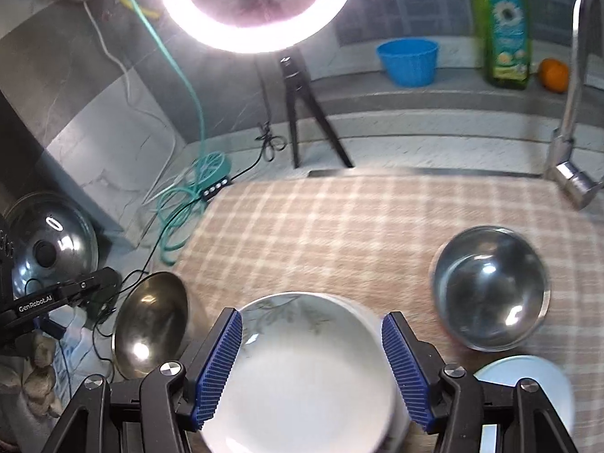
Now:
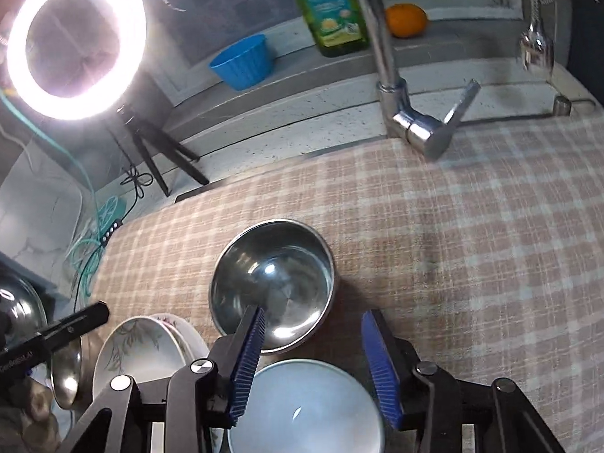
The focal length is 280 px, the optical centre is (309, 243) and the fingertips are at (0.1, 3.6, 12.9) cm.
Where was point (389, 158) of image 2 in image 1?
[548, 198]
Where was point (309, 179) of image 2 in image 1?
[483, 195]
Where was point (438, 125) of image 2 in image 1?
[592, 184]
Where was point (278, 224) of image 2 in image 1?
[509, 233]
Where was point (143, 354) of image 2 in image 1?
[290, 336]
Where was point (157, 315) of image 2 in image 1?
[325, 295]
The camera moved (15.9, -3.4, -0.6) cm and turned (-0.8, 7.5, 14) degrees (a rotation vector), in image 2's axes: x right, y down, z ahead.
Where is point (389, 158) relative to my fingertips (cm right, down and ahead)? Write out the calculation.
Same point in image 1: (548, 198)
Lens distortion: too large to triangulate
Depth ≈ 29.8 cm
Right of the camera ≈ 9.1 cm
Down from the camera ≈ -9.6 cm
From the fingertips = (right, down, depth) − fingertips = (9.1, -9.6, 29.8) − (0.1, 3.6, 12.9) = (9.0, -13.2, 16.9) cm
Is that point where the fingertips would close? no
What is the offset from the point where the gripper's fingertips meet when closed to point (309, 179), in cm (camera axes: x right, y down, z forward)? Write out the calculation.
Same point in image 1: (483, 195)
Lens distortion: too large to triangulate
Depth ≈ 33.0 cm
Right of the camera ≈ 0.0 cm
Down from the camera ≈ -7.8 cm
From the fingertips = (right, down, depth) − fingertips = (0.0, -7.8, 33.0) − (0.1, 3.6, 12.9) = (-0.1, -11.4, 20.1) cm
Is that point where the fingertips would close? no
